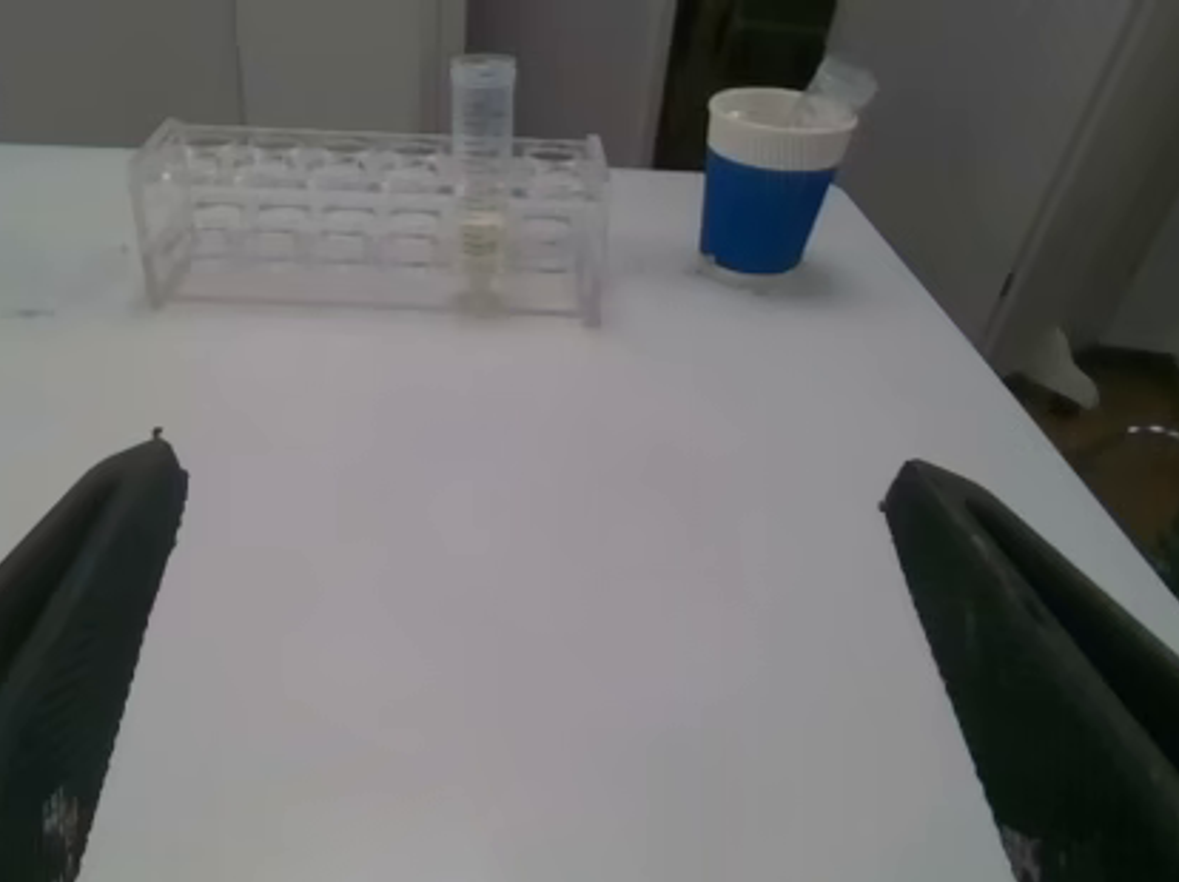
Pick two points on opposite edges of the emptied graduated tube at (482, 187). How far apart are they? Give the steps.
Real size: about 12.2 cm
Edges: (482, 55), (482, 308)
Size in the image = 308 - 55 = 253 px
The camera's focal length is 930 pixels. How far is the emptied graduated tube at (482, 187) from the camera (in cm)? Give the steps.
Distance from the camera = focal length * real size / size in the image = 930 * 12.2 / 253 = 44.8 cm
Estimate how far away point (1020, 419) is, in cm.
42.8
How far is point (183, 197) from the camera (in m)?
0.476
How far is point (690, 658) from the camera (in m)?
0.308
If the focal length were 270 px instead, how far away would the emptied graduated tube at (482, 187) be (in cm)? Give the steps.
Distance from the camera = focal length * real size / size in the image = 270 * 12.2 / 253 = 13.0 cm
